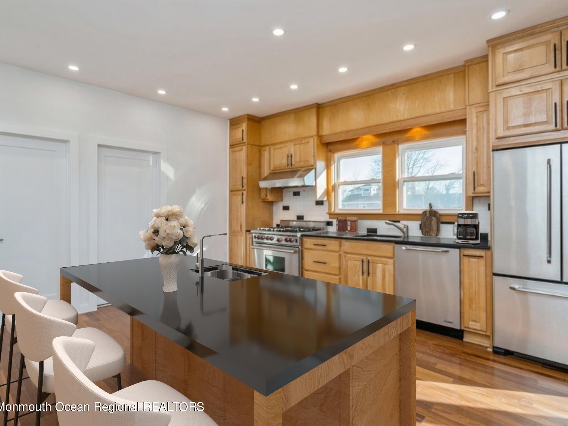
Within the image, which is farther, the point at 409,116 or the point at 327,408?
the point at 409,116

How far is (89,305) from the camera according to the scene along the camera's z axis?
12.9 feet

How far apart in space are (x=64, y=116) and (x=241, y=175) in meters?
2.49

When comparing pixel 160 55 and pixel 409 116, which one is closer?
pixel 160 55

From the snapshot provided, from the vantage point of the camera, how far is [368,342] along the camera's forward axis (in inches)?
47.1

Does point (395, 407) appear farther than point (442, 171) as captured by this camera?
No

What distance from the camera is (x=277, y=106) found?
4831 mm

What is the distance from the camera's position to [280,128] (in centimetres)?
512

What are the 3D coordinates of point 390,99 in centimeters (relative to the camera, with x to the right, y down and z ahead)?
(130, -139, 399)

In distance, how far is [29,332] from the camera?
4.11 feet

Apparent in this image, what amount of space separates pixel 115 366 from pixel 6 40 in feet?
10.5

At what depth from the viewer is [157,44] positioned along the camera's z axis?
9.76 feet

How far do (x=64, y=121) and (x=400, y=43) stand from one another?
12.3 ft

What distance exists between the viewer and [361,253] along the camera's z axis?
12.6 feet

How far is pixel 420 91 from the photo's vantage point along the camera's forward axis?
3.77 meters

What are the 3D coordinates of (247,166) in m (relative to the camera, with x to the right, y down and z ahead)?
(-0.59, -0.75, 5.20)

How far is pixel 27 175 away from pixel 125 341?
2194mm

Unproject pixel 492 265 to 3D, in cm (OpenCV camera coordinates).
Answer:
(187, 48, 297)

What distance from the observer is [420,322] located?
3.49 m

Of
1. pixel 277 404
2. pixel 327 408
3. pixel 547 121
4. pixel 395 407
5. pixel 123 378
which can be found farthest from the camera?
pixel 547 121

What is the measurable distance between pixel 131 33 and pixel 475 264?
12.3 feet

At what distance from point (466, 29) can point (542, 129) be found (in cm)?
105

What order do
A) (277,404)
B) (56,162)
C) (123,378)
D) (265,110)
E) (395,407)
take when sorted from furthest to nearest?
(265,110)
(56,162)
(123,378)
(395,407)
(277,404)
